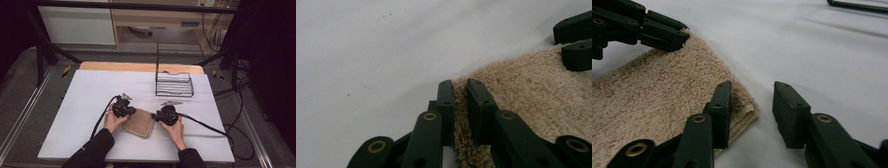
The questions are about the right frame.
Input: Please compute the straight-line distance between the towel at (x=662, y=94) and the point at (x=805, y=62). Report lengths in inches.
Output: 4.5
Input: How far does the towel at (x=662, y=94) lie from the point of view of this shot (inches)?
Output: 4.3
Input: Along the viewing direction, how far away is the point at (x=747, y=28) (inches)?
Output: 6.3
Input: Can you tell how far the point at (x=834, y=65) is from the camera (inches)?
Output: 4.6
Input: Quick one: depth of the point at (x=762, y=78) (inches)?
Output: 5.0
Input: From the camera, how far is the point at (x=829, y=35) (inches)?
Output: 5.2
